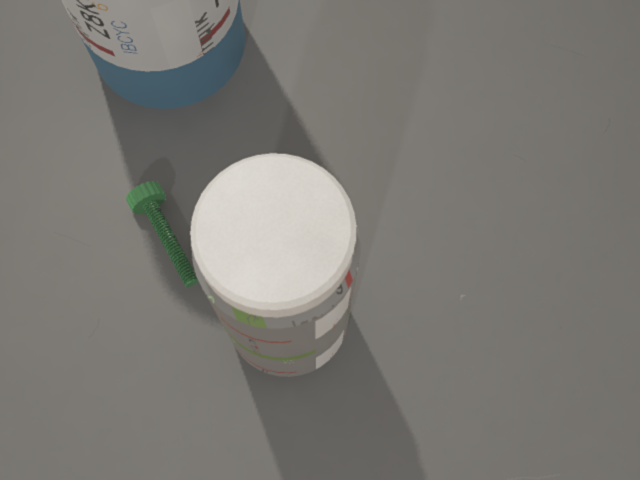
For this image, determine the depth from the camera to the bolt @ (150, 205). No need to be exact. I'd estimate 0.39 m.
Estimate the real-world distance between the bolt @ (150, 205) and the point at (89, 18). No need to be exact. Best guess: 0.10 m.
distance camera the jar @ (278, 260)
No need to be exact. 0.25 m or so.
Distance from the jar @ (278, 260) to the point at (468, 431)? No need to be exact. About 0.17 m apart.
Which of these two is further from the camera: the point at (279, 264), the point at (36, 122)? The point at (36, 122) is more distant.
